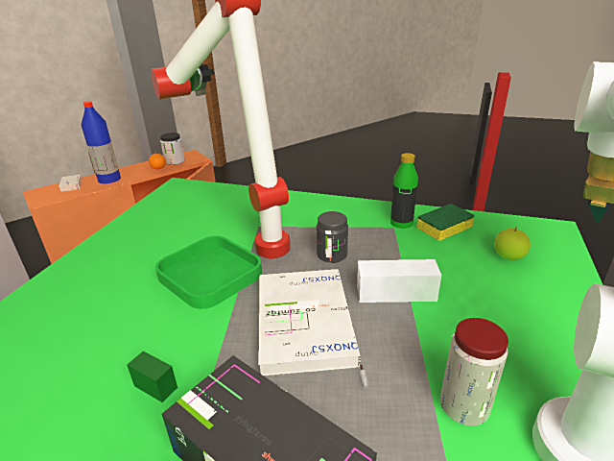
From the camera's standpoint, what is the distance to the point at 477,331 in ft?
1.782

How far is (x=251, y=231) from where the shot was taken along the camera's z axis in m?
1.048

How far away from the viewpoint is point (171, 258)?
91.9 centimetres

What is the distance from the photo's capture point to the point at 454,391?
56.7cm

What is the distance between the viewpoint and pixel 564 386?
63.8 centimetres

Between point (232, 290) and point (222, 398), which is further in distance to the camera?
point (232, 290)

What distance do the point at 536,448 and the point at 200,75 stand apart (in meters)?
0.985

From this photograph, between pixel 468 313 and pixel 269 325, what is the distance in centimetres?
36.0

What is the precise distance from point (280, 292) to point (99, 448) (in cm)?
36.9

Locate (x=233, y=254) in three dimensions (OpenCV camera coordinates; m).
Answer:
(-0.163, 0.054, 0.957)

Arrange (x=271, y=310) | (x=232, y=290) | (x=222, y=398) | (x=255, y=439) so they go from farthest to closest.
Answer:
(x=232, y=290)
(x=271, y=310)
(x=222, y=398)
(x=255, y=439)

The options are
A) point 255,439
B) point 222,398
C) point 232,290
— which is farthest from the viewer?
point 232,290

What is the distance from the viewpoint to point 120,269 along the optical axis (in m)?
0.929

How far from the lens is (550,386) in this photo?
0.638m

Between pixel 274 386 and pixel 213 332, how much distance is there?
23.6cm

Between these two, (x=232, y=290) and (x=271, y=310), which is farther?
(x=232, y=290)

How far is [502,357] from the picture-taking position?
52.8cm

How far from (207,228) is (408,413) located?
0.661 meters

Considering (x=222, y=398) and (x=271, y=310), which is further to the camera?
(x=271, y=310)

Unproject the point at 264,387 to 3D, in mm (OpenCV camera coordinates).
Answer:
(-55, 202, 554)

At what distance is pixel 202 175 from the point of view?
1832 millimetres

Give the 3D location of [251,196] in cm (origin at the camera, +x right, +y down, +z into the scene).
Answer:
(-11.6, -7.2, 90.3)

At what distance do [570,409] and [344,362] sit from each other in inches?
11.87
